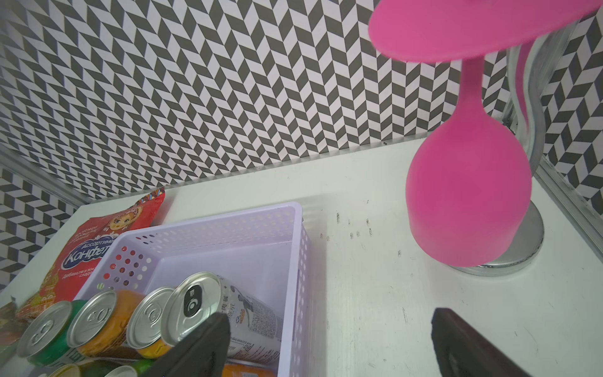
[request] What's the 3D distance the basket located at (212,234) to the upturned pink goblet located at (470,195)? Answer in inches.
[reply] Roughly 14.2 inches in a straight line.
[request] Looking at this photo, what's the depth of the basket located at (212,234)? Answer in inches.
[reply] Somewhere near 14.1 inches.
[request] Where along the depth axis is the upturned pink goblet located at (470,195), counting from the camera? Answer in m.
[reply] Maybe 0.124 meters.
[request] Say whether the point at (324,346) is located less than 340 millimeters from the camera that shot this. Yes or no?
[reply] Yes.
